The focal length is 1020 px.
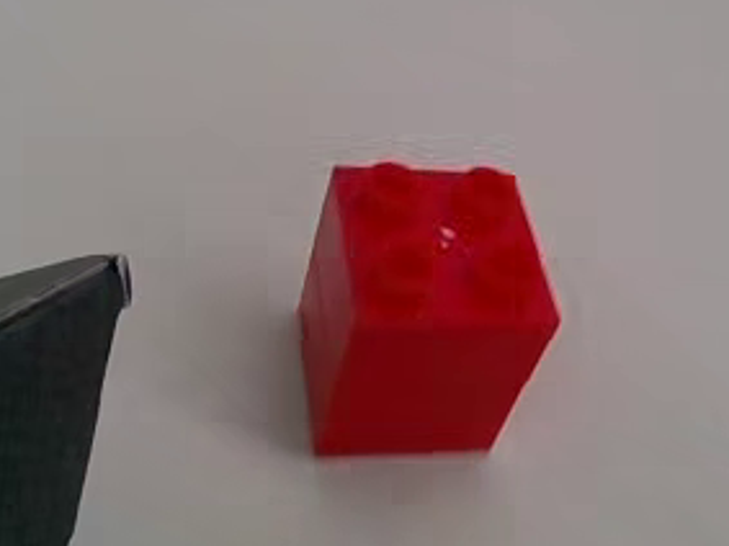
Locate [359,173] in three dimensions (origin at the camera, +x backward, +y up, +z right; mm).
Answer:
(-166, 16, -1)

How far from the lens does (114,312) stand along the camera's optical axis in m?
0.10

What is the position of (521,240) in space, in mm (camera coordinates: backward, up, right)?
(-161, 5, 25)

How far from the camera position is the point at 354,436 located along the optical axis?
0.17 metres

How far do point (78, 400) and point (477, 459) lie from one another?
9.9 cm

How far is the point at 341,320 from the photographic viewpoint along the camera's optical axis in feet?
0.51

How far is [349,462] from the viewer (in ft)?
0.56

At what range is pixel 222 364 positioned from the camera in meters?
0.18

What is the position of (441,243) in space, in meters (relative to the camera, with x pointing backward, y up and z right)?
(-0.159, 0.005, 0.012)

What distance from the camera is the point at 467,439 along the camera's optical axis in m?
0.17

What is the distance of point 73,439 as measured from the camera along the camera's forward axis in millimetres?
89

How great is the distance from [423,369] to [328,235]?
2.8cm

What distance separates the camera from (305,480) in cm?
16.8

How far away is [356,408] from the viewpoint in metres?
0.16
